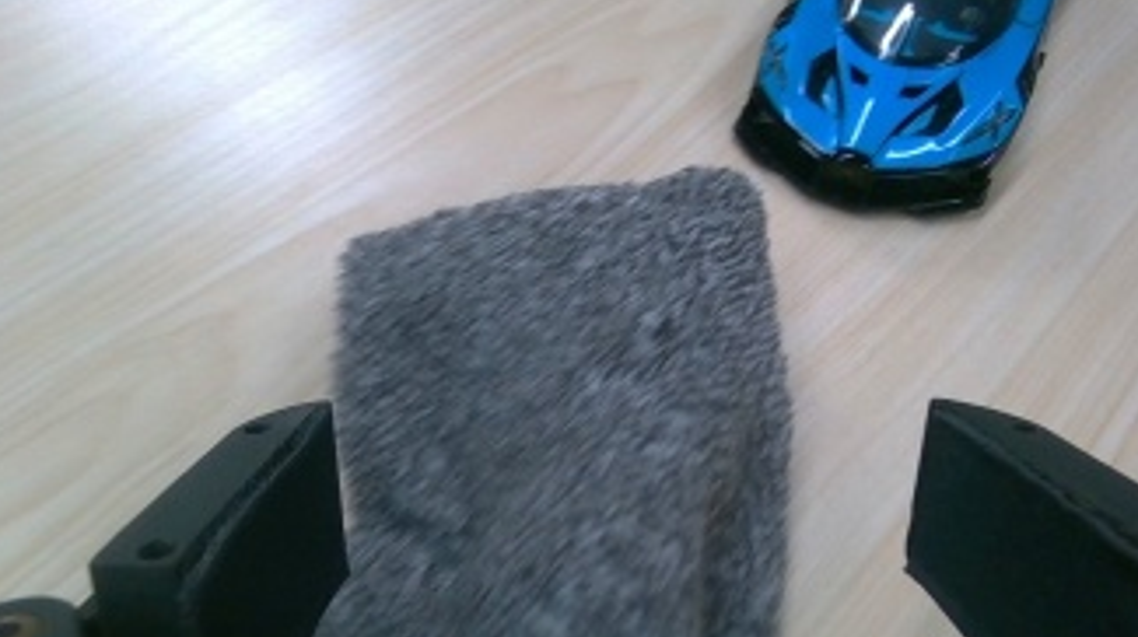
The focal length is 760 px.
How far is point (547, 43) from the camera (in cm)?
23.7
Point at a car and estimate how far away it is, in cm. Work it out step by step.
Pixel: (905, 71)
Edge pixels: (751, 94), (1027, 94)
Apparent size = 1027 − 751 = 276 px
Actual size ≈ 6.7 cm
Depth = focal length × actual size ÷ apparent size = 760 × 6.7 ÷ 276 = 18.4 cm
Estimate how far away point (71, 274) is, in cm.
19.4
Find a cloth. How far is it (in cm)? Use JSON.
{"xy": [561, 502], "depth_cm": 13.5}
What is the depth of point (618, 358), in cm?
16.4
